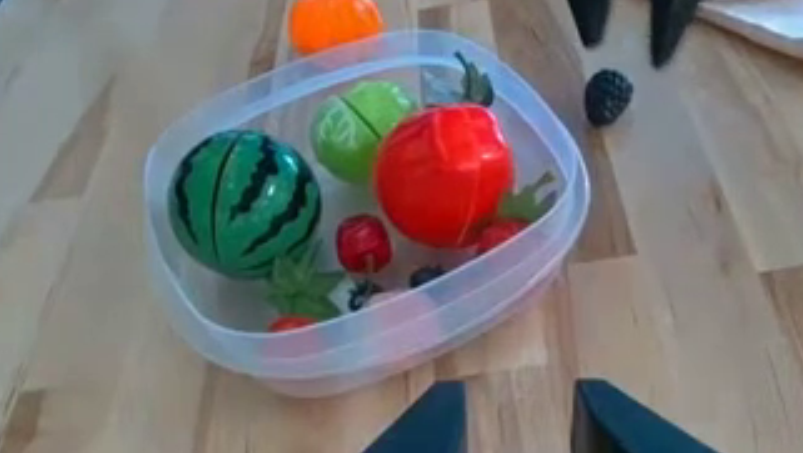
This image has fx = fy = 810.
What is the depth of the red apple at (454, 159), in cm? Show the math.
Actual span ≈ 5.7 cm
Edges: (397, 227), (493, 115)
Span in the image = √((493 − 397)² + (227 − 115)²) = 148 px
Depth = focal length × actual span / span in the image = 810 × 5.7 / 148 = 31.2 cm
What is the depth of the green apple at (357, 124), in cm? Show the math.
Actual span ≈ 4.4 cm
Edges: (333, 171), (381, 81)
Span in the image = √((381 − 333)² + (171 − 81)²) = 102 px
Depth = focal length × actual span / span in the image = 810 × 4.4 / 102 = 34.9 cm
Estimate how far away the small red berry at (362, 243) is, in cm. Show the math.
Actual span ≈ 2.4 cm
Edges: (353, 216), (372, 273)
Span in the image = √((372 − 353)² + (273 − 216)²) = 60 px
Depth = focal length × actual span / span in the image = 810 × 2.4 / 60 = 32.4 cm
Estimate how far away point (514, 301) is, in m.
0.290
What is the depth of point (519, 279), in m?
0.275
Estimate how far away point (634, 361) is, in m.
0.297
